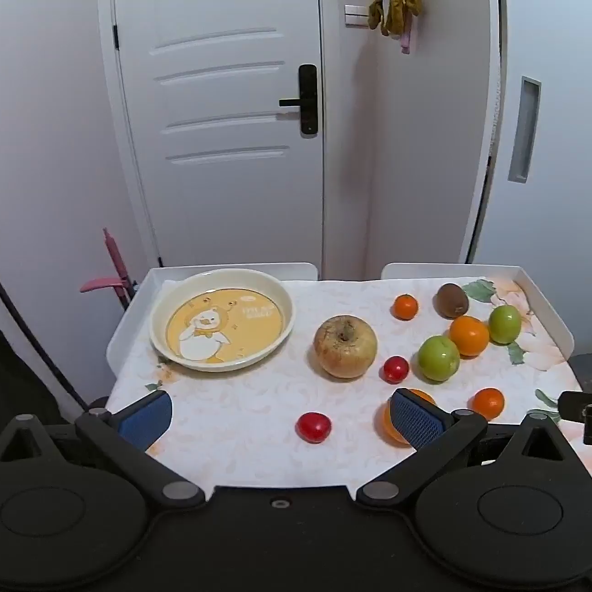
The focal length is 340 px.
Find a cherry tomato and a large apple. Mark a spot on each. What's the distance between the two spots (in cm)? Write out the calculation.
Cherry tomato: pixel (312, 426), depth ≈ 32.3 cm
Large apple: pixel (344, 344), depth ≈ 36.1 cm
Difference across the image ≈ 8.7 cm
Depth difference = 36.1 - 32.3 = 3.8 cm
Total distance = √(difference across the image² + depth difference²) = √(8.7² + 3.8²) = 9.5 cm
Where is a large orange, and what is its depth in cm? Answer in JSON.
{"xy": [468, 334], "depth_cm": 38.4}
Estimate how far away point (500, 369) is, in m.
0.380
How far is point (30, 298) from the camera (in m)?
0.725
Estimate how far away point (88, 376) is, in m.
1.001
